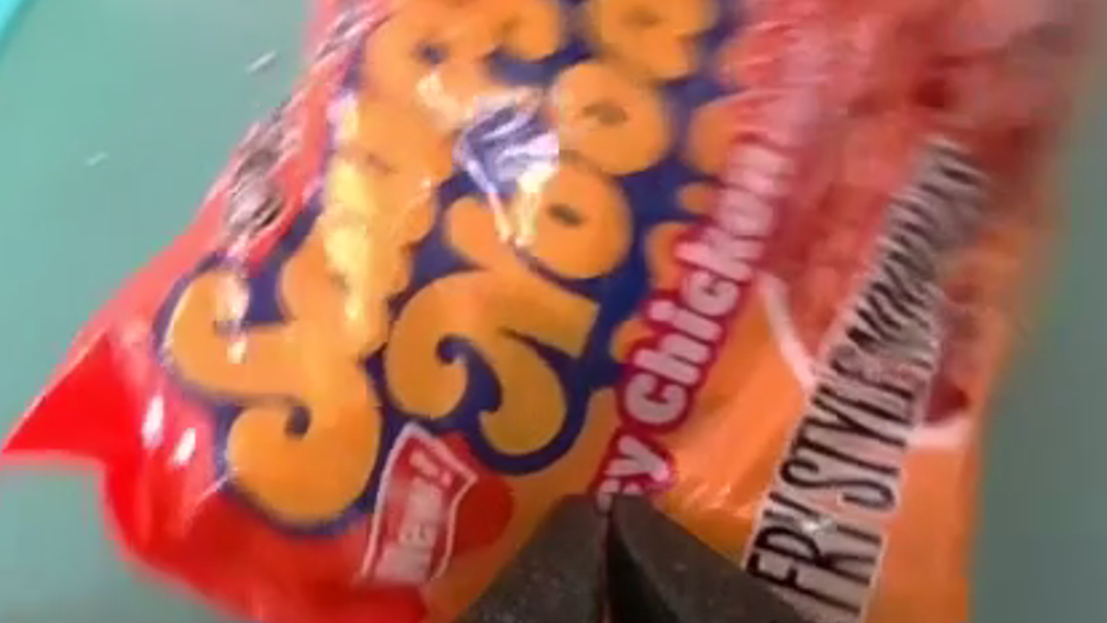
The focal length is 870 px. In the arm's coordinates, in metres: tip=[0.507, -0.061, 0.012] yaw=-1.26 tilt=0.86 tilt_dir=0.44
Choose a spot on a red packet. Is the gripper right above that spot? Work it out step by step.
Red packet: pixel (544, 241)
Going straight down, the gripper lands at: (603, 534)
Error right in the picture ≈ -0.004 m
Error up in the picture ≈ 0.027 m
Picture right, in the arm's axes = (cos(yaw), sin(yaw)) = (cos(-1.26), sin(-1.26)) = (0.306, -0.952)
Picture up, in the arm's axes = (-sin(yaw), cos(yaw)) = (0.952, 0.306)
Move = error right × picture right + error up × picture up = -0.004 × (0.306, -0.952) + 0.027 × (0.952, 0.306) = (0.024, 0.012) m
New position = tip + move = (0.507, -0.061) + (0.024, 0.012) = (0.531, -0.049) m
Length of the move = √(0.024² + 0.012²) = 0.027 m
Lined up (within 0.02 m)? 0.027 ≥ 0.02, so no
